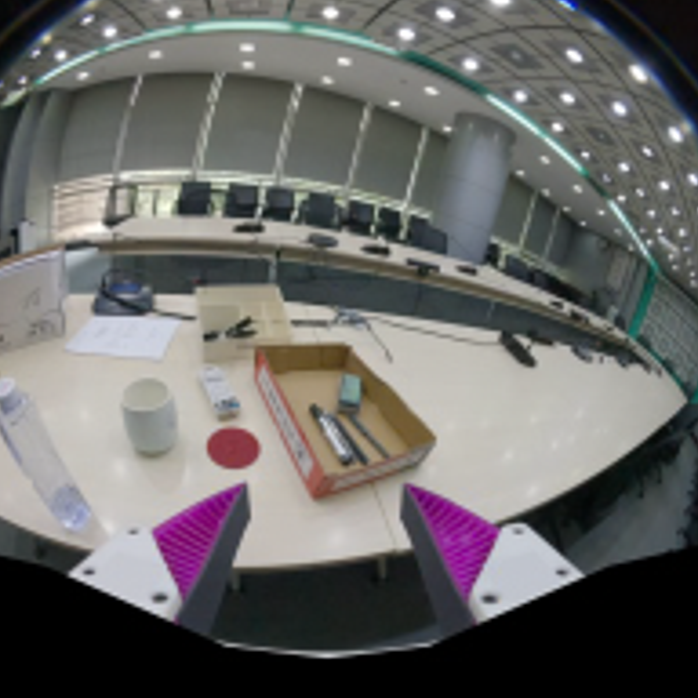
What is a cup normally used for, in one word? Drinking
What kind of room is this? It looks like a large meeting or conference room.
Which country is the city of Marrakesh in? Marrakesh is in Morocco.
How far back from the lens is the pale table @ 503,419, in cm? 76.3 cm.
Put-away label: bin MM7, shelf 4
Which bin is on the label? Bin MM7
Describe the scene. A two-jawed gripper with magenta pads faces a pale table holding a cup, a clear bottle, a red disc and an open box with a few items in it. Behind it are another long table, a row of dark chairs and a round column. Many small lights shine from the ceiling.
